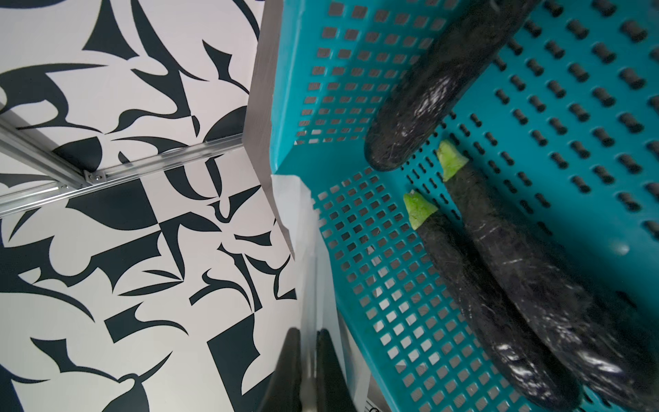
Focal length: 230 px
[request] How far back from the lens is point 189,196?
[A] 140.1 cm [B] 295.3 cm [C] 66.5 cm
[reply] C
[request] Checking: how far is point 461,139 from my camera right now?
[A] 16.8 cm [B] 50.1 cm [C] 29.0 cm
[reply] A
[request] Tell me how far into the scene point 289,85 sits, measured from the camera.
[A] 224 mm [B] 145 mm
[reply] B
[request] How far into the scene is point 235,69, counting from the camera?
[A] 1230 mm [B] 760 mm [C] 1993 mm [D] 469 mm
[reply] D
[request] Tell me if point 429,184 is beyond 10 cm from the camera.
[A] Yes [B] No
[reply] A
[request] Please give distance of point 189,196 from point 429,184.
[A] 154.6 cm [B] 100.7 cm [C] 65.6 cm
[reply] C
